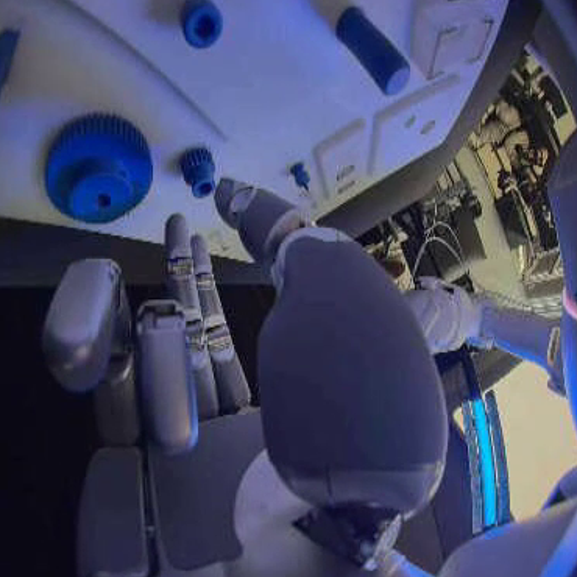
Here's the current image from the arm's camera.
* **true distance pixel column 361, row 162 to pixel column 420, row 136:** 0.094 metres.
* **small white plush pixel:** No small white plush in view.
* **the tiny blue gear at column 198, row 166 distance to camera:** 0.110 metres.
* **pixel column 307, row 141 depth:** 0.161 metres.
